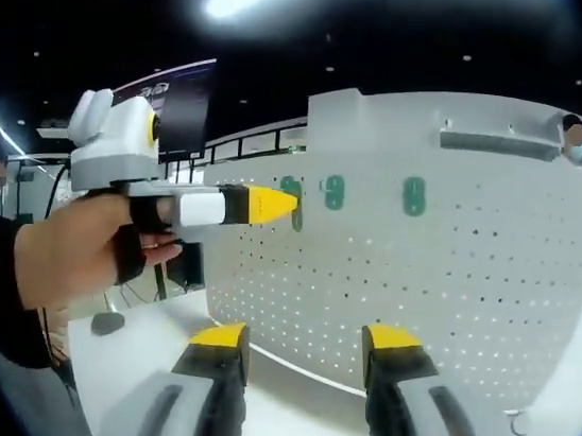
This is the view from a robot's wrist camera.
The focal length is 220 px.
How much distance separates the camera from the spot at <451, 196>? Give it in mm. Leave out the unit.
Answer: 201
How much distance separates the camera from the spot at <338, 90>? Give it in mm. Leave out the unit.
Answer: 2676
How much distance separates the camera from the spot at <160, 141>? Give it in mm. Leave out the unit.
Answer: 610
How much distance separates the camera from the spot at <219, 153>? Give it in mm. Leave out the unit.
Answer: 5266
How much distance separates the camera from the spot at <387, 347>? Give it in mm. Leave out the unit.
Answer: 73
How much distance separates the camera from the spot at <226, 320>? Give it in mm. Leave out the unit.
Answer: 457
